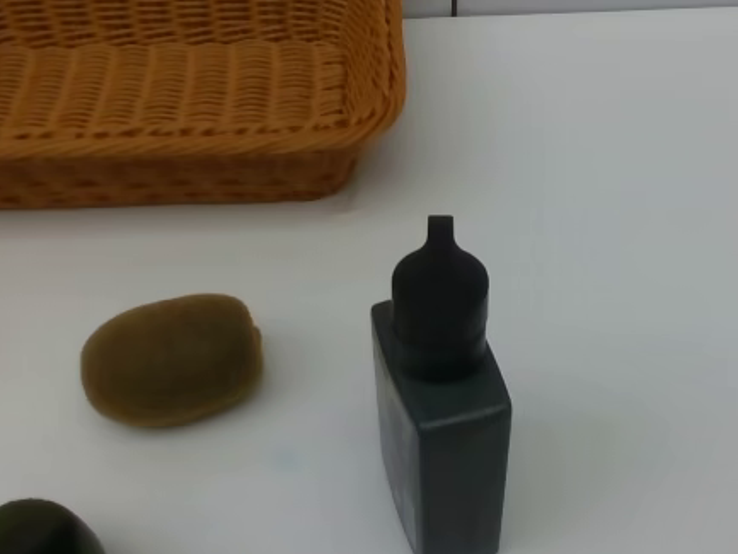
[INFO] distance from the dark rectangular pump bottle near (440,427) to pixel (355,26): 14 inches
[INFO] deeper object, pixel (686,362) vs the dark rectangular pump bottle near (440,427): Pixel (686,362)
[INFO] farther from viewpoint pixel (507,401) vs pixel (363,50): Pixel (363,50)
